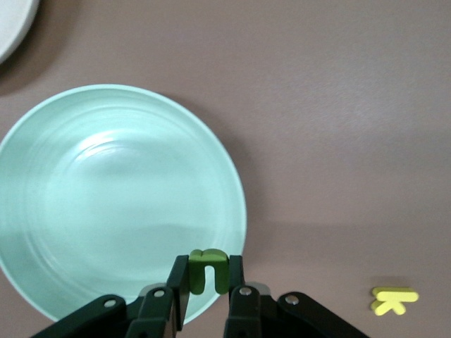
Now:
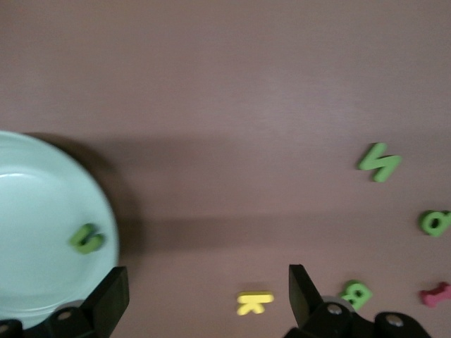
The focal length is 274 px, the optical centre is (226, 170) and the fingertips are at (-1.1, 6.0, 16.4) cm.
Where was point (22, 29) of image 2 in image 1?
out of view
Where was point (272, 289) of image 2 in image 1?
[416, 285]
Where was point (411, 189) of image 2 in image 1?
out of view
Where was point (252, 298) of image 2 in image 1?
[392, 296]
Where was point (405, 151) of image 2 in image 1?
out of view
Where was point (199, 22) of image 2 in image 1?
out of view
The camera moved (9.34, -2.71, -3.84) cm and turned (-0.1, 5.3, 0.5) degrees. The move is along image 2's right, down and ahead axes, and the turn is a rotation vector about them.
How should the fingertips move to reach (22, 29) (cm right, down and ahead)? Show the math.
In image 1: out of view, so can't triangulate
Depth ≈ 23.8 cm
Right of the camera ≈ -18.0 cm
Down from the camera ≈ -12.4 cm
From the fingertips = (right, down, depth) − fingertips = (-18.0, -12.4, 23.8) − (-1.1, 6.0, 16.4) = (-16.9, -18.4, 7.4) cm
Between the fingers? no
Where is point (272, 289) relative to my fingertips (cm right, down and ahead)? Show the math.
In image 1: (416, 285)
Lens distortion: small
Without the rotation = (416, 285) rotated by (0.1, -5.3, -0.5) degrees = (381, 276)
Disparity in x = 381 − 272 = 109 px
Pixels from centre = 381 − 226 = 155 px
Depth = (focal length × move right − pixels from centre × move ahead) ÷ disparity = (274 × 9.34 − 155 × (-3.84)) ÷ 109 = (2559.16 − (-595.2)) ÷ 109 = 3154.36 ÷ 109 = 28.9 cm
Right of the camera = (x − centre x) × depth ÷ focal length = (272 − 226) × 28.9 ÷ 274 = 4.9 cm
Down from the camera = (y − centre y) × depth ÷ focal length = (289 − 170) × 28.9 ÷ 274 = 12.6 cm
From the fingertips = (right, down, depth) − fingertips = (4.9, 12.6, 28.9) − (-1.1, 6.0, 16.4) = (6.0, 6.6, 12.5) cm
Between the fingers? no
